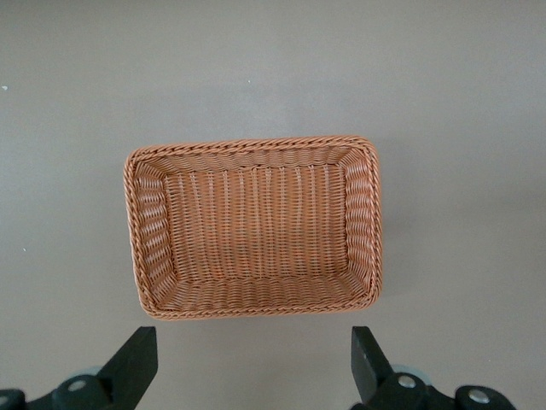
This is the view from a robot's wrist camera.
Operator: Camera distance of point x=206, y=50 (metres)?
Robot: 0.48 m
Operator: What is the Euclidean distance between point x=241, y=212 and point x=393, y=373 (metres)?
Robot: 0.41 m
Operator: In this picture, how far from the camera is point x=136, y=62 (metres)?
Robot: 0.48 m
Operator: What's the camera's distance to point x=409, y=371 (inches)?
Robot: 21 in
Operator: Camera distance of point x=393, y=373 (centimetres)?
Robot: 11 cm
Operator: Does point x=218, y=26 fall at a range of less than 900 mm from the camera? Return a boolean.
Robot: true
